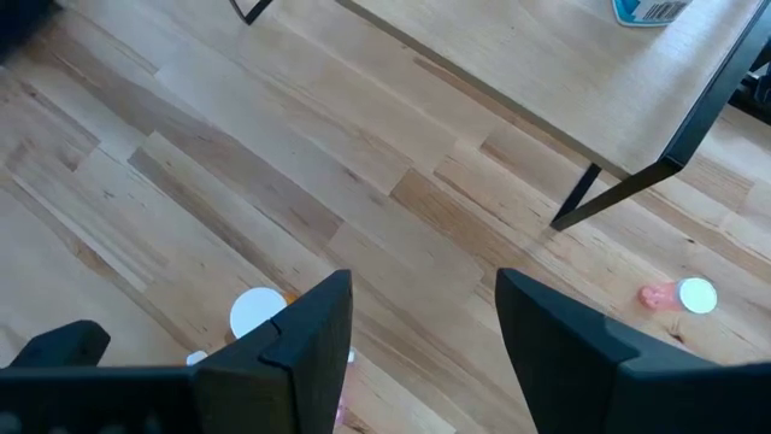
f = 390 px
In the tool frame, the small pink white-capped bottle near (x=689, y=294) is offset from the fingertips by 8.3 inches to the right, 3.9 inches down and 6.2 inches forward.
